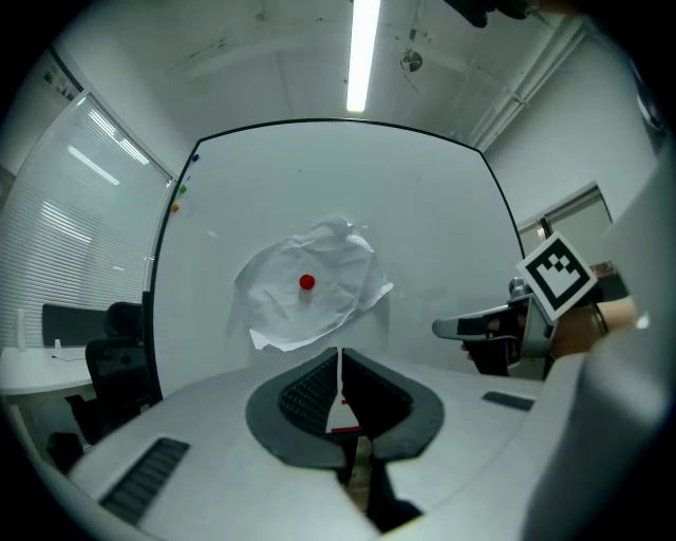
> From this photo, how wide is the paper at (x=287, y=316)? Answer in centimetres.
21.2 centimetres wide.
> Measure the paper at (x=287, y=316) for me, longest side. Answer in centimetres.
It's about 29.8 centimetres long.
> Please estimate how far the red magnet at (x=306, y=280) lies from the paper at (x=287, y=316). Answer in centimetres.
8.0 centimetres
